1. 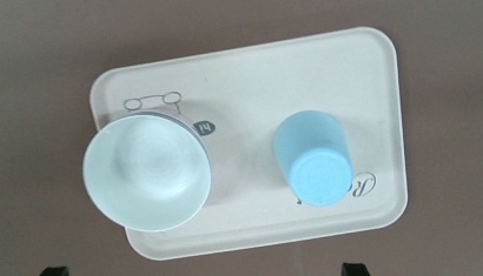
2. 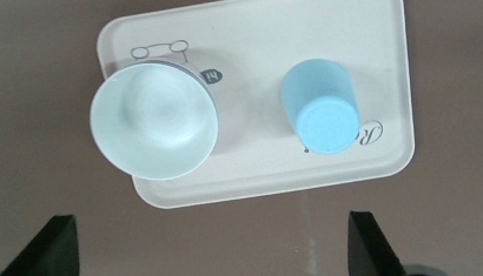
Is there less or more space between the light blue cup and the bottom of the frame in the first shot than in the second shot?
less

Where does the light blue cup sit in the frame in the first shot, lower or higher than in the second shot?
lower

